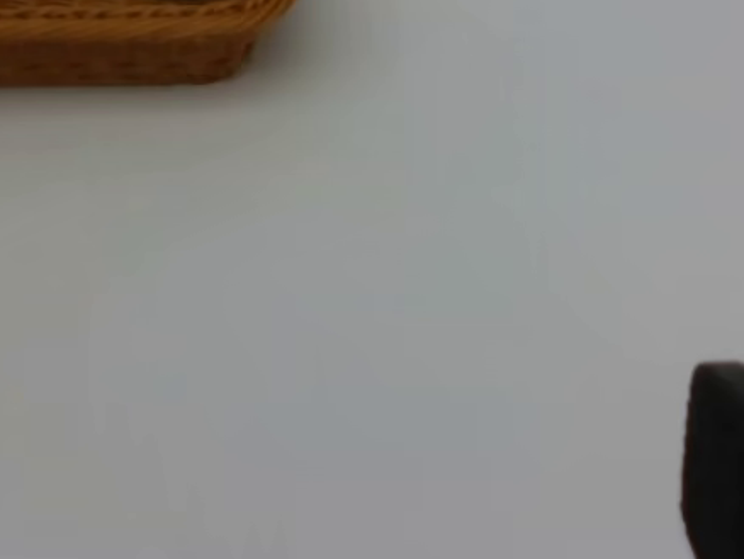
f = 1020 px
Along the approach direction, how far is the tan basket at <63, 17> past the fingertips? 15.1 inches
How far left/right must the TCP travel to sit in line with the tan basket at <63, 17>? Left by 4.4 inches
